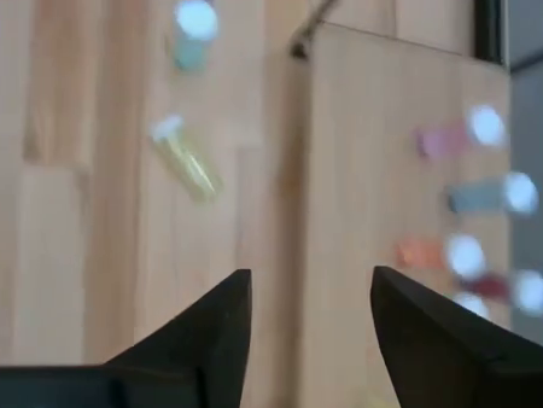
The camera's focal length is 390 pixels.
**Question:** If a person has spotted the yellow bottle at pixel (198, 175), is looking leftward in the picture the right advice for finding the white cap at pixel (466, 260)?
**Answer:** No.

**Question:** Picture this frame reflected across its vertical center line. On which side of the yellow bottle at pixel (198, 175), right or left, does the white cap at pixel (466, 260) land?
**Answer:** Left.

